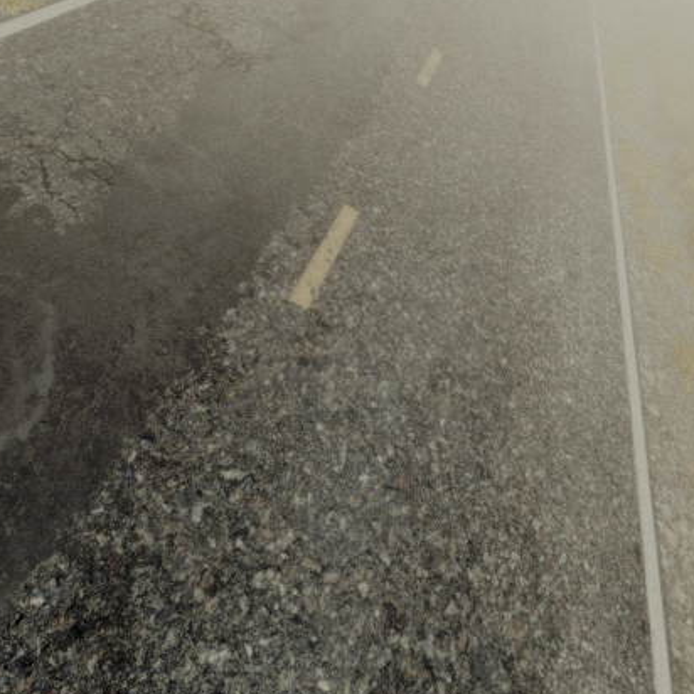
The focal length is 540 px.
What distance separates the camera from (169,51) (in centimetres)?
546

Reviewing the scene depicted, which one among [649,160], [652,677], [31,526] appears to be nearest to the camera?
[31,526]

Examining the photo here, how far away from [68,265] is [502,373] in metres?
3.75

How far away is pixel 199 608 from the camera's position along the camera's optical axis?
9.63 ft

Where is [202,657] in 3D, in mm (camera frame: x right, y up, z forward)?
(-735, -1550, 2837)

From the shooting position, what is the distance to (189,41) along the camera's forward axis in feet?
18.8

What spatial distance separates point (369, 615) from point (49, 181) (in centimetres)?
376

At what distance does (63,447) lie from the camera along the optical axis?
301 cm

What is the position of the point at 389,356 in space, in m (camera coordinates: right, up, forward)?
(0.34, -0.06, 4.51)

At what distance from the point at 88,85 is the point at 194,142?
109 cm

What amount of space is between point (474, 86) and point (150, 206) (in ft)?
20.8

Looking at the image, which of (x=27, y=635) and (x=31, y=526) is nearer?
(x=27, y=635)

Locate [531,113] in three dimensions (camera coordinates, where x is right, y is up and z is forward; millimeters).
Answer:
(3097, 3964, 8930)

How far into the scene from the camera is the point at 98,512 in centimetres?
293

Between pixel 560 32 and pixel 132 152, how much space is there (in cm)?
1242

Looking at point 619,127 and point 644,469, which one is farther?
point 619,127

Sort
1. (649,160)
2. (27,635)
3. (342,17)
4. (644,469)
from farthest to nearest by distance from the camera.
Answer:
(649,160)
(342,17)
(644,469)
(27,635)

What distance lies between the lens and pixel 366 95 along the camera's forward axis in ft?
22.0

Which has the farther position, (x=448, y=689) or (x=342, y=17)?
(x=342, y=17)

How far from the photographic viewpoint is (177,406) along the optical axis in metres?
3.43

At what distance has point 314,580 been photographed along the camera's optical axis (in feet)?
10.8

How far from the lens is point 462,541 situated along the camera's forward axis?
3.93m

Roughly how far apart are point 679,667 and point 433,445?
8.41 feet
